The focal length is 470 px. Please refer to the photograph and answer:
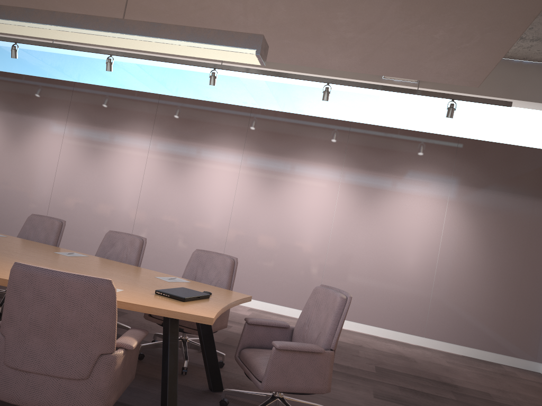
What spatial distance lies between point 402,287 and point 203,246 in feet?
9.99

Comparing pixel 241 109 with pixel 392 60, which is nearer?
pixel 392 60

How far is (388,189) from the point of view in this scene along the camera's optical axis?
22.6 ft

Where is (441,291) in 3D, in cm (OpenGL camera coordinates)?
(242, -125, -665)

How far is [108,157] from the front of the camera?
7699 millimetres

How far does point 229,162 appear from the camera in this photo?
734 centimetres

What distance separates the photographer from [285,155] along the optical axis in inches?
283

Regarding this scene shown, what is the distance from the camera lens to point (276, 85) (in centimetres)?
763

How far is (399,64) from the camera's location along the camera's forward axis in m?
4.62

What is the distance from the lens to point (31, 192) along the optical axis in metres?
7.90

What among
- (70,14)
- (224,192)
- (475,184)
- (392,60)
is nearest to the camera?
(70,14)

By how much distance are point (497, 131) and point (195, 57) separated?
4.81 m

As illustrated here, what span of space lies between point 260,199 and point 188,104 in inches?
76.4

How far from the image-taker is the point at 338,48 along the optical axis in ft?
14.9

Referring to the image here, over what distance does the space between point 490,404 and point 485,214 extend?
9.48 ft

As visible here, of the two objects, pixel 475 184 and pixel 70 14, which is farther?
pixel 475 184

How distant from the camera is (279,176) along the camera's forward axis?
718 cm

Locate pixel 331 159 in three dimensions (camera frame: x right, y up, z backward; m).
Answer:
(0.90, 0.65, -7.06)

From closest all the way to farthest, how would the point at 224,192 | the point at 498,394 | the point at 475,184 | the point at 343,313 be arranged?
the point at 343,313
the point at 498,394
the point at 475,184
the point at 224,192

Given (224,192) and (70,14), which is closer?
(70,14)

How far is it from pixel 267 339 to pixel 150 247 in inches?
176

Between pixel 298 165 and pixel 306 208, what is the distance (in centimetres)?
67

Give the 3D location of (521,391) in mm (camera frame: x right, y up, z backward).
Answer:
(2783, -2096, -5213)
